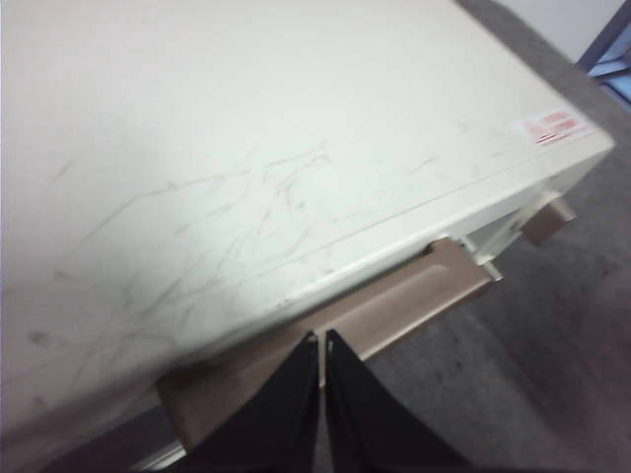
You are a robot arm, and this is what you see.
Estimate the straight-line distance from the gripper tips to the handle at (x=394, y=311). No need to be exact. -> approximately 0.04 meters
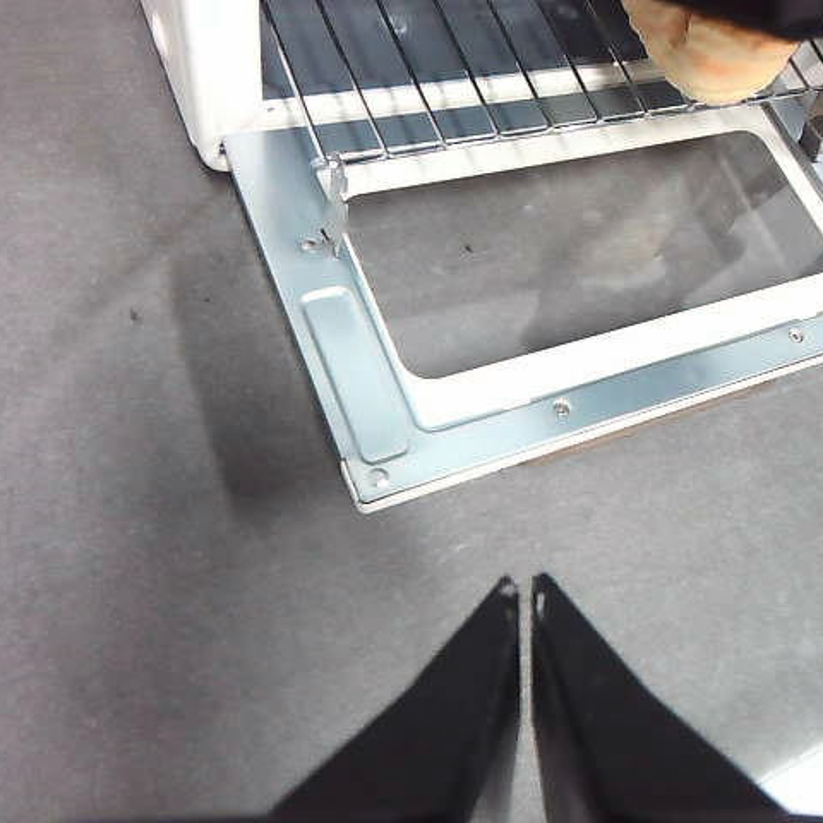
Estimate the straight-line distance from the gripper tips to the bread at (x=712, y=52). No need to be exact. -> approximately 0.24 meters
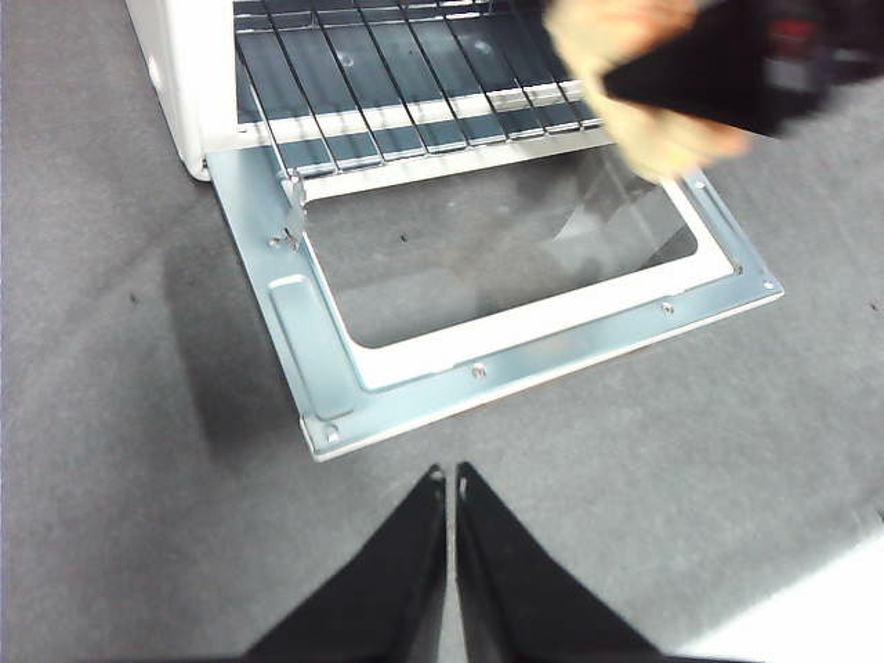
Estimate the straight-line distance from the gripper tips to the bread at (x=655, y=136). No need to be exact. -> approximately 0.20 meters
